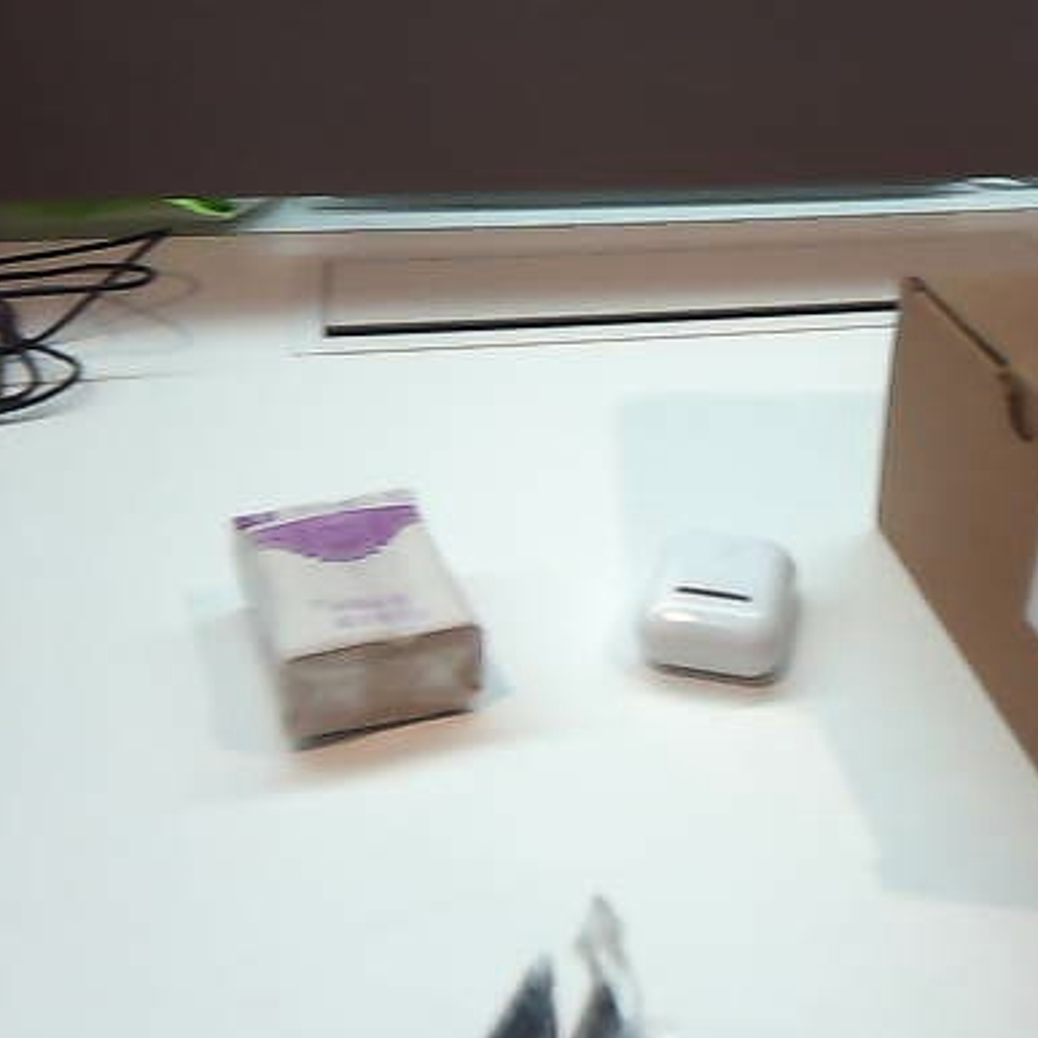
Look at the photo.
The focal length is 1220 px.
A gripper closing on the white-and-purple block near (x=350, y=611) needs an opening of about 2.0 inches.
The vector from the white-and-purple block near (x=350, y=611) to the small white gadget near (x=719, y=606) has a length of 3.9 inches.
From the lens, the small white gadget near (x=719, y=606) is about 13.2 inches away.
